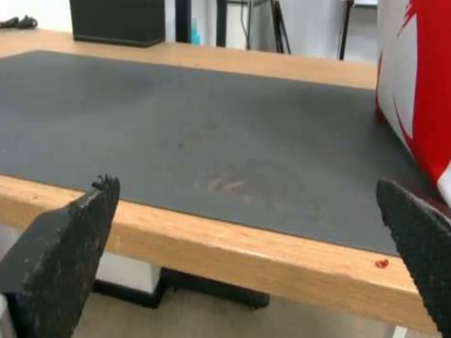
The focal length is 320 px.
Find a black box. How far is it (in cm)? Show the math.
Pixel: (115, 16)
Edges: (71, 14), (164, 19)
Size in the image = sqrt((164 - 71)^2 + (19 - 14)^2) = 93 px
Actual size: about 22.6 cm
Depth = focal length * actual size / size in the image = 320 * 22.6 / 93 = 77.8 cm
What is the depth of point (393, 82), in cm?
30.5
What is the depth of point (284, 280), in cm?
21.6
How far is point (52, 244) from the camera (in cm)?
8.4
